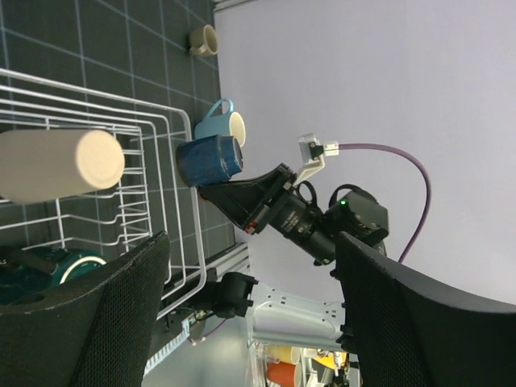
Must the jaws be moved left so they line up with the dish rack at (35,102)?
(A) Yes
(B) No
A
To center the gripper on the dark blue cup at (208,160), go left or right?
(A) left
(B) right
A
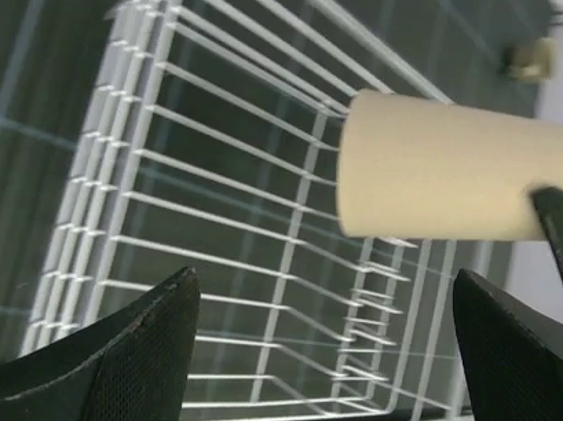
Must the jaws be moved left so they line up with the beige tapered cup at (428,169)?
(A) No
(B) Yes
A
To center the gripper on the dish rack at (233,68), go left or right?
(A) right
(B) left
B
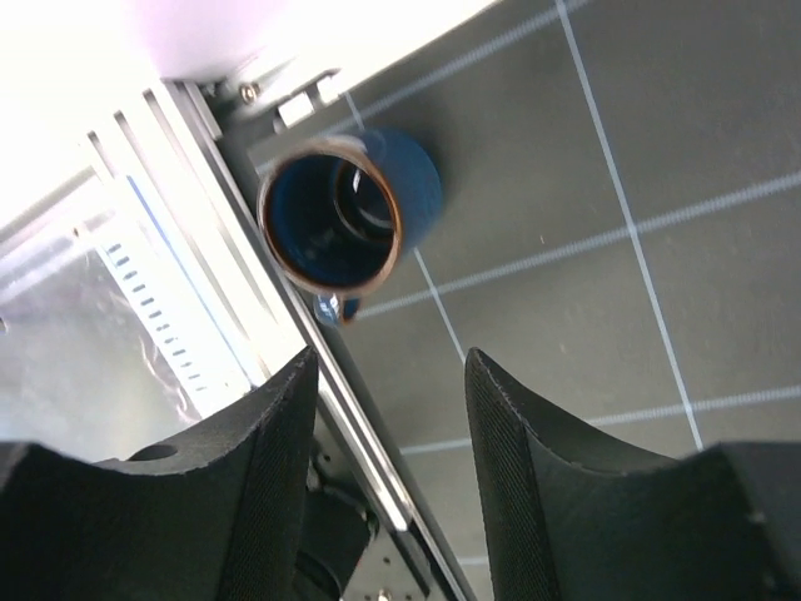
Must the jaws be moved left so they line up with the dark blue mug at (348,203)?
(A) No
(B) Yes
B
